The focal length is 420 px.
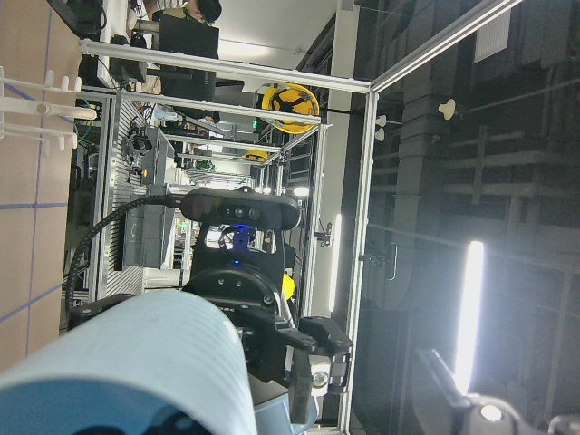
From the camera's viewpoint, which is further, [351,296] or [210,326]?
[351,296]

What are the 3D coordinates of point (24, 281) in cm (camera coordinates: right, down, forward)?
(-63.1, 14.9, 97.6)

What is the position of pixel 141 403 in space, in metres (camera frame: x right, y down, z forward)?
(-0.041, 0.049, 0.110)

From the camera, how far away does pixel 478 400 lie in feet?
0.407

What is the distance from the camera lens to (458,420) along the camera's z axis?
12.5 centimetres

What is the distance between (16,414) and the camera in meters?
0.112

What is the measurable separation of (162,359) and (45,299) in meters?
1.201

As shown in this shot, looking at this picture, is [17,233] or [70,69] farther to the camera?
[70,69]

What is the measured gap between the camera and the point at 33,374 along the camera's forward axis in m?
0.109

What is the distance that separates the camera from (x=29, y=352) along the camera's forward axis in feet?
3.394

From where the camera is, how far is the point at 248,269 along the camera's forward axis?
0.935ft

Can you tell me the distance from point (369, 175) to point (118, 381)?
1.324 meters

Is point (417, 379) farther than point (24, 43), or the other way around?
point (24, 43)

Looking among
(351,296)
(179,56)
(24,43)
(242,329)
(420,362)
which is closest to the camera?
(420,362)

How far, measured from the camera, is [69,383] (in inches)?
4.37

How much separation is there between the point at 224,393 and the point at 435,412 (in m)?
0.069

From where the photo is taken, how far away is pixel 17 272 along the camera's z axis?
0.941m

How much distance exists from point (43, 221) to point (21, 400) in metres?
1.109

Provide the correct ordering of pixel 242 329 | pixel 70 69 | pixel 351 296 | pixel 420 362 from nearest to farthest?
1. pixel 420 362
2. pixel 242 329
3. pixel 70 69
4. pixel 351 296

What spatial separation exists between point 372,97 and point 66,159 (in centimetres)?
93.3

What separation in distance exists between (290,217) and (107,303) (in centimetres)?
14.1

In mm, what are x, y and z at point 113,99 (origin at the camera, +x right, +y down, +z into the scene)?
(-797, -512, 1840)

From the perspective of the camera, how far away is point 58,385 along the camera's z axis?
0.111 meters
